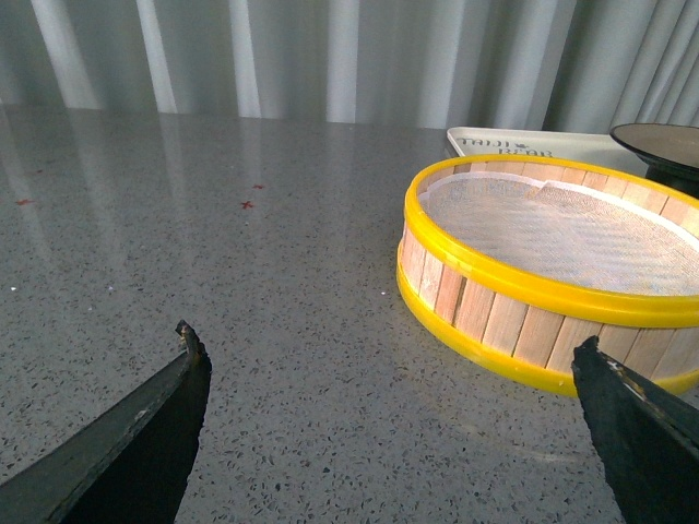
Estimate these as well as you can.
If I'm looking through this camera, how far away is the spot at pixel (x=511, y=205) in cm?
=> About 38.2cm from the camera.
For this image, is the camera closer to the spot at pixel (x=3, y=223) or not, when compared with the spot at pixel (x=347, y=155)?
=> Yes
Between the spot at pixel (x=3, y=223) and the spot at pixel (x=565, y=464), how far is it in cm?
=> Roughly 45.7cm.
More than 10cm between the camera and the spot at pixel (x=553, y=461)?
=> Yes
Where along the depth axis is the spot at pixel (x=329, y=425), counting from the camera in cm?
=> It's roughly 21.5cm from the lens.
Give an estimate of the distance between the spot at pixel (x=511, y=205) and the spot at pixel (x=660, y=313). Give it in cm.
=> Approximately 19.3cm.
